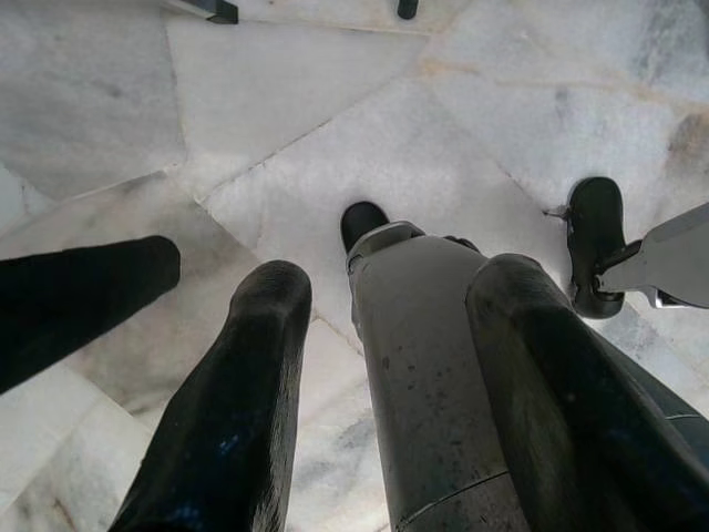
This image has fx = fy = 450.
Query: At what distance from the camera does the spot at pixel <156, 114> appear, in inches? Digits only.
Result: 21.8
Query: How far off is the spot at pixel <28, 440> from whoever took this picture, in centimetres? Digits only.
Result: 63.2
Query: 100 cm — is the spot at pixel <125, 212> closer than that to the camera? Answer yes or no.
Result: yes
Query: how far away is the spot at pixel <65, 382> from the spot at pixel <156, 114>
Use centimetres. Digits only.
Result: 39.2
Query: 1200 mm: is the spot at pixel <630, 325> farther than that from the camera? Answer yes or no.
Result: no
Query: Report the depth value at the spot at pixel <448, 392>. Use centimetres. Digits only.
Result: 10.1
